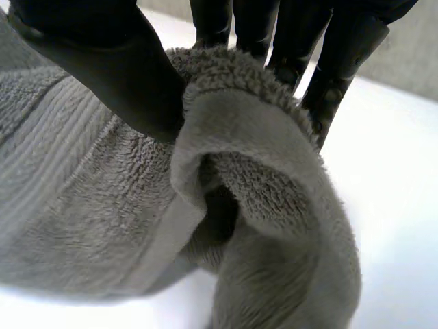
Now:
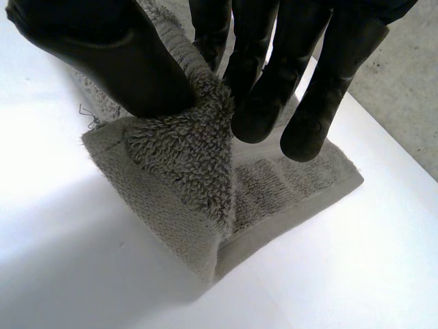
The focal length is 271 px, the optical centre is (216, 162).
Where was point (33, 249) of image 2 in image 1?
out of view
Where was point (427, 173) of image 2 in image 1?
out of view
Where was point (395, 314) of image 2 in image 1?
out of view
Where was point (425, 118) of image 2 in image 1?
out of view
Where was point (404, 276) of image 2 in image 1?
out of view
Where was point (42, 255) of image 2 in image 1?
out of view
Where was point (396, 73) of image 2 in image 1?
[413, 38]
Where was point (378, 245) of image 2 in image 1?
out of view
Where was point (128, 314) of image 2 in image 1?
out of view
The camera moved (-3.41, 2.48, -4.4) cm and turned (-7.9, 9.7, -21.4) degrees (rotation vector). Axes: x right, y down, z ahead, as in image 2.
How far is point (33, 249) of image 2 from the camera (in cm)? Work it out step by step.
Match in image 1: out of view, so can't triangulate
Depth: about 13.3 cm
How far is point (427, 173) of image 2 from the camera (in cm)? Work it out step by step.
Match in image 1: out of view, so can't triangulate
Depth: about 54.3 cm
